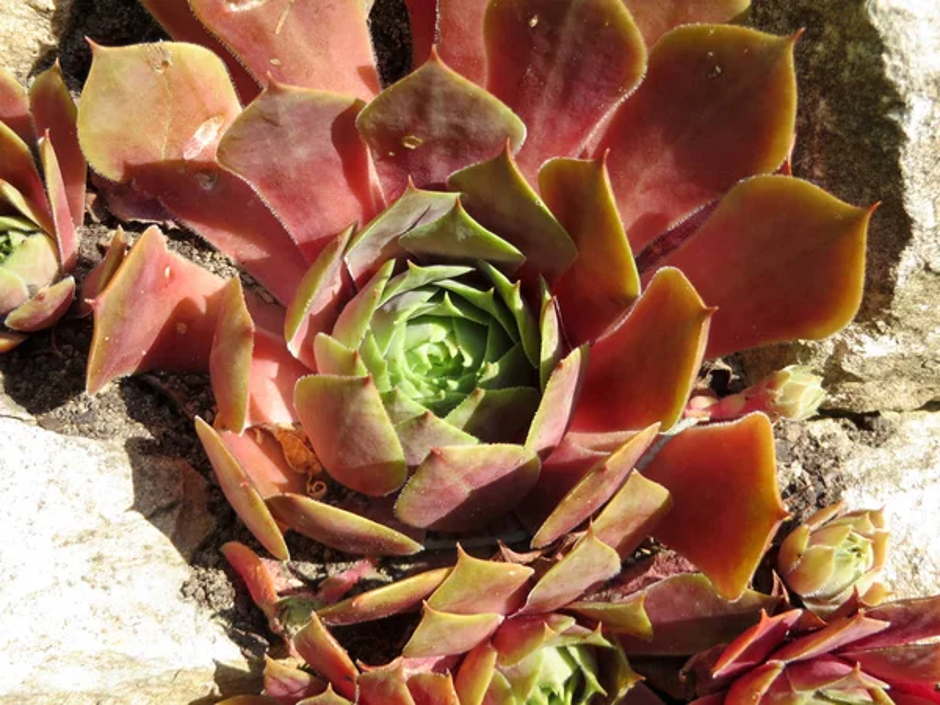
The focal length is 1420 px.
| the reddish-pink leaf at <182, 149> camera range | 21.5 cm |
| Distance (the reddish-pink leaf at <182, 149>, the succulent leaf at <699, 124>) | 7.8 cm |
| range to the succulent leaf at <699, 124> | 20.8 cm |
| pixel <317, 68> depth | 21.6 cm |
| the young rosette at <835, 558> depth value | 20.9 cm |
